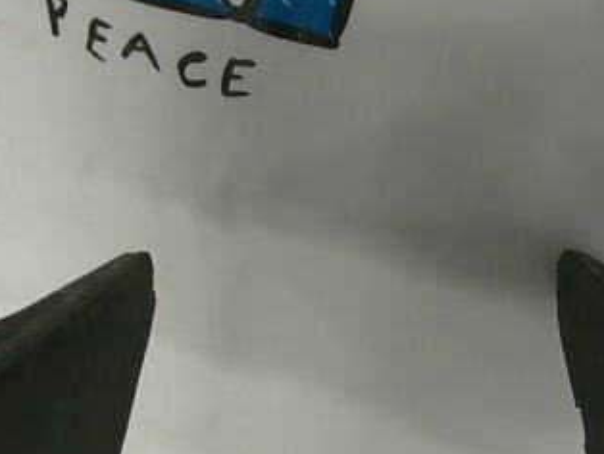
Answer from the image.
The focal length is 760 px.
As far as I can tell, the spot at pixel column 16, row 370 is 4 in from the camera.
The z-distance from the camera to the spot at pixel column 29, row 124 is 7 in.
Looking through the camera, the spot at pixel column 476, row 406 is about 7 in away.
The range from the camera to the spot at pixel column 564, row 74 is 5 in.
The spot at pixel column 387, row 260 is at a depth of 6 in.
